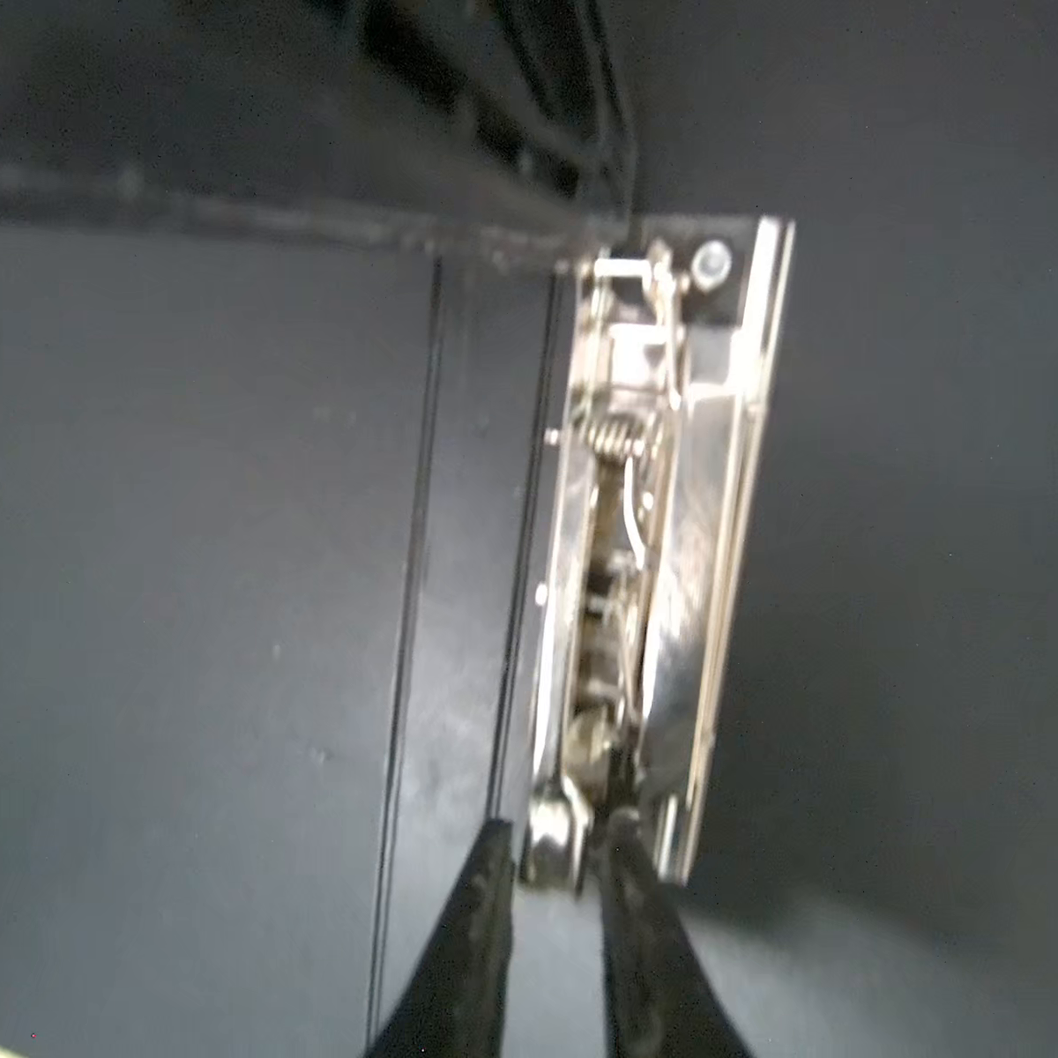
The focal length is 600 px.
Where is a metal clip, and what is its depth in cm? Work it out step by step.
Pixel: (675, 332)
Edge pixels: (603, 826), (689, 218)
Apparent span = sqrt((689 - 603)^2 + (826 - 218)^2) = 614 px
Physical span ≈ 9.9 cm
Distance = focal length * physical span / apparent span = 600 * 9.9 / 614 = 9.7 cm
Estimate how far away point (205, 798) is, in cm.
13.0
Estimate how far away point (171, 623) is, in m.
0.13
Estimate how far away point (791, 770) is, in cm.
10.2
